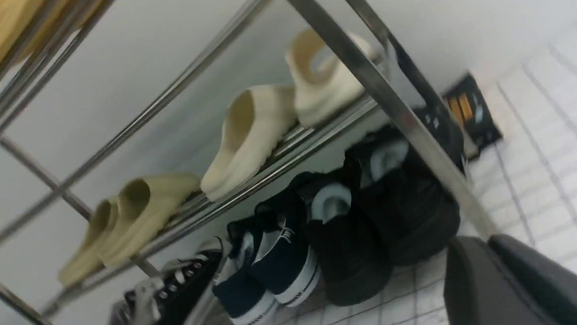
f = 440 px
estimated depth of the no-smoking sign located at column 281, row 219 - no-smoking sign not found
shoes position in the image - column 373, row 217
